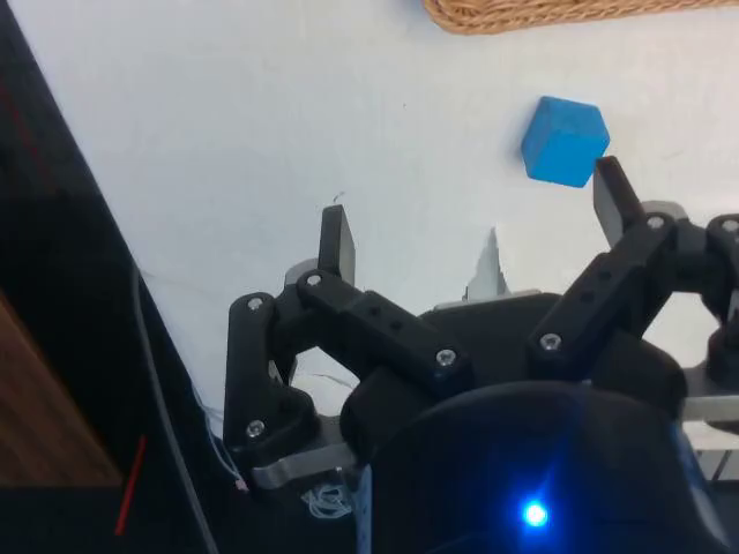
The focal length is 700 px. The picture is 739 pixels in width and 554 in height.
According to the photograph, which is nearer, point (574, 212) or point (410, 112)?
point (410, 112)

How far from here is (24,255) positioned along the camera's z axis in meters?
1.487

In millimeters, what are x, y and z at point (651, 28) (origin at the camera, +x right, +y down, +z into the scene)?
(212, -198, 536)

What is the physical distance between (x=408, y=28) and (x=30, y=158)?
3.897ft

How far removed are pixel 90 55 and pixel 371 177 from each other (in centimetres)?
25.2

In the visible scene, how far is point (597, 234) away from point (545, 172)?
144 mm

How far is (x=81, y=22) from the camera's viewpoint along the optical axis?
0.546 metres

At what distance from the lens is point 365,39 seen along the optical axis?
0.548 metres

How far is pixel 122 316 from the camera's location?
4.534 ft

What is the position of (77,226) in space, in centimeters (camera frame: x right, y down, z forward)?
(-63.1, -13.5, 151.9)

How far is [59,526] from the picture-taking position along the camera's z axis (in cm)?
112.5

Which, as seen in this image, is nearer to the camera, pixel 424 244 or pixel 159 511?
pixel 424 244

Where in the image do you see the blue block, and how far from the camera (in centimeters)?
(564, 141), 55.2 centimeters

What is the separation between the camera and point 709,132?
23.63 inches

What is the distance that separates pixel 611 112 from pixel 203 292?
17.62 inches

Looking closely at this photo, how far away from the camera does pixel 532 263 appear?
718 mm

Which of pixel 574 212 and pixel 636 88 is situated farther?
pixel 574 212

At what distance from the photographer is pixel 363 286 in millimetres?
748
